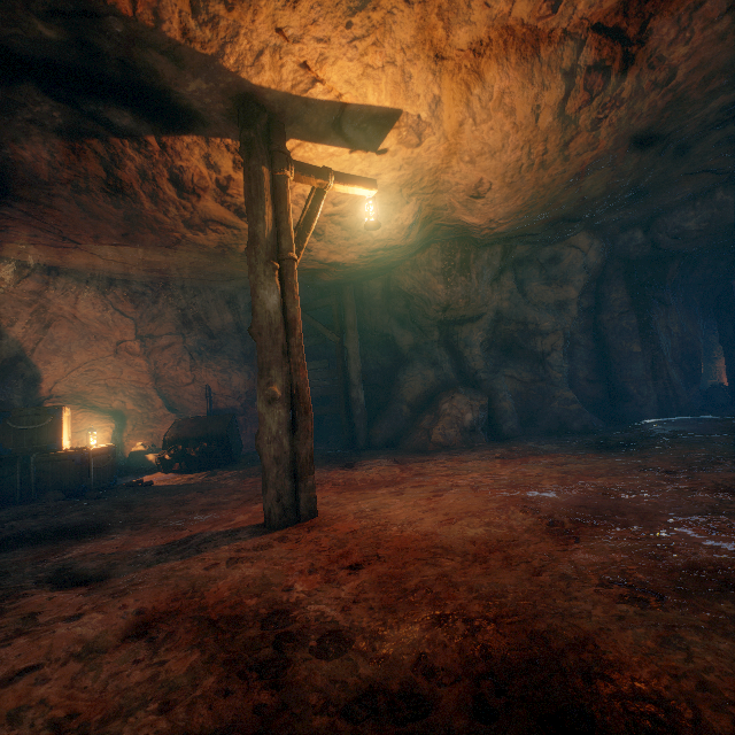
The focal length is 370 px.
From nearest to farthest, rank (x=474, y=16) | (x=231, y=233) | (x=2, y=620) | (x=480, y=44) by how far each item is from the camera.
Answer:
1. (x=2, y=620)
2. (x=474, y=16)
3. (x=480, y=44)
4. (x=231, y=233)

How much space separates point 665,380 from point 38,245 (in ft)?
50.2

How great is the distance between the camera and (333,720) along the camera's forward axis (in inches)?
54.4

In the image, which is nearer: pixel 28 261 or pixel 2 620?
pixel 2 620

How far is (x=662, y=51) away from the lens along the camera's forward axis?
173 inches

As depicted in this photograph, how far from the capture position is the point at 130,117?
4.56 metres

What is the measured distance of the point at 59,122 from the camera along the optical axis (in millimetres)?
4398

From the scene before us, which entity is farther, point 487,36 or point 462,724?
point 487,36

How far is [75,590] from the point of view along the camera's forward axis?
2.67 metres

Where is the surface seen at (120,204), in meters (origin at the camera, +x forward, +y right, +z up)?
(5.53, -3.72, 2.44)

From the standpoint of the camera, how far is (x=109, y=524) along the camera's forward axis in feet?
15.1

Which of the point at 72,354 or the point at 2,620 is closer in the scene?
the point at 2,620

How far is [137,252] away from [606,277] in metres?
12.1

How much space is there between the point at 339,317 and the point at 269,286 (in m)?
6.11

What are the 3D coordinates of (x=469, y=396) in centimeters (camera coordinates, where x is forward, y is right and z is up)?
(889, 246, -71)

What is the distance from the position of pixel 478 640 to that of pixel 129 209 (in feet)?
22.4

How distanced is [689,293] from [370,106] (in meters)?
12.2

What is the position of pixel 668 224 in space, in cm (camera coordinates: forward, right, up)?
(921, 756, 358)

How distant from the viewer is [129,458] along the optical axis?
9547 mm

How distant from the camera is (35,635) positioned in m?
2.04

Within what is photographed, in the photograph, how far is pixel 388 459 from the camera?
721 centimetres

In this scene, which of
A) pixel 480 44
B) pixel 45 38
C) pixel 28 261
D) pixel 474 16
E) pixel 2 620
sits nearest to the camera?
pixel 2 620

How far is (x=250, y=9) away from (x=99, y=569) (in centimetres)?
514
